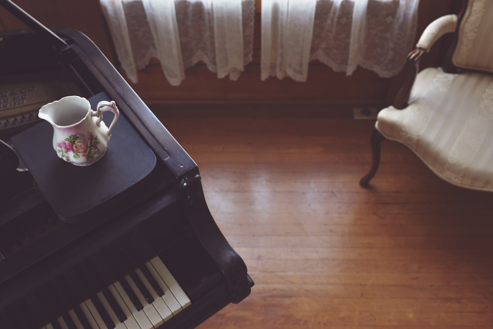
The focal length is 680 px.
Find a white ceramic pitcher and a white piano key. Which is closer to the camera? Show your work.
White ceramic pitcher: at (79, 128), depth ≈ 148.0 cm
White piano key: at (166, 290), depth ≈ 164.5 cm
Comparison: 148.0 < 164.5
Answer: white ceramic pitcher
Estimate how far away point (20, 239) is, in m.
1.552
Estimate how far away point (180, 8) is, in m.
2.597
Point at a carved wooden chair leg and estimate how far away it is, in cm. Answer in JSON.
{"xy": [374, 156], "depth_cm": 252.7}
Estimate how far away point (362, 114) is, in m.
2.957
